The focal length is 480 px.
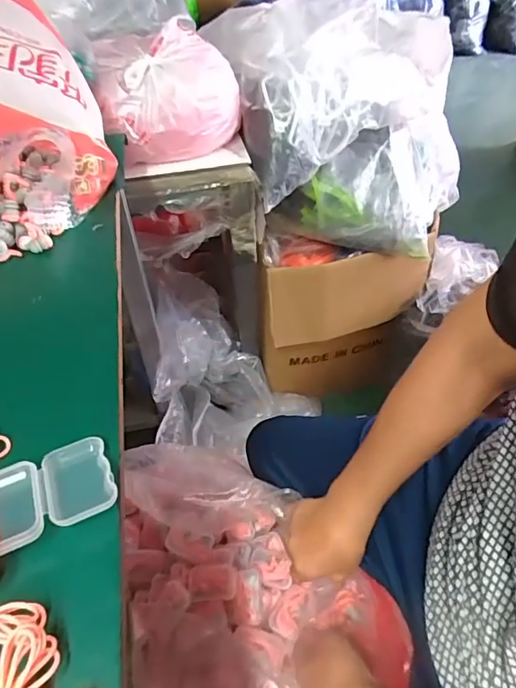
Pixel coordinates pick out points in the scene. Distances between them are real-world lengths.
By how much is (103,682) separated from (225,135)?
0.670 meters

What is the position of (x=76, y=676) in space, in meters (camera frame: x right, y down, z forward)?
(-0.084, 0.155, 0.223)

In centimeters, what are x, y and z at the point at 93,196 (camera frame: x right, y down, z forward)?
(-17.0, -15.2, 49.5)

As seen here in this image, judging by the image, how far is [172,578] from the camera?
558 millimetres

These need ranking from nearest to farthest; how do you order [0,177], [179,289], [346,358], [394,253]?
1. [0,177]
2. [394,253]
3. [179,289]
4. [346,358]

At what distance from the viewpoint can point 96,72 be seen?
68.4 centimetres

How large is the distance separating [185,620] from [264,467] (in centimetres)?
19.5

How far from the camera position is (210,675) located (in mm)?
508

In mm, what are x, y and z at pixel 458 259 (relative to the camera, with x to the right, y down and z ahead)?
(413, -175, 991)

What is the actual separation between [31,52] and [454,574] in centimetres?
59.8

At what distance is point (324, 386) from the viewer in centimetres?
117.2

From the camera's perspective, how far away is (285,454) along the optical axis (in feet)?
2.046

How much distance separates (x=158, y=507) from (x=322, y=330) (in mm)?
577

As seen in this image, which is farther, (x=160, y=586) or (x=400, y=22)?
(x=400, y=22)

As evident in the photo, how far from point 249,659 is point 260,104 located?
0.723 m

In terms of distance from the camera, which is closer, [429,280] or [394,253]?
[394,253]

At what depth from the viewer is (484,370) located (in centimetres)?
38.7

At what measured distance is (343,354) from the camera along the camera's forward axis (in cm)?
111.3

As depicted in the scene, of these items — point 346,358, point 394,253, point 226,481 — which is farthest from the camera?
point 346,358

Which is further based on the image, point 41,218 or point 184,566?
point 184,566

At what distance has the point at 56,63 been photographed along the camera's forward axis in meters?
0.494

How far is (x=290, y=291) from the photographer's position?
91.7 centimetres

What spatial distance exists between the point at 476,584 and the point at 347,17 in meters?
0.809
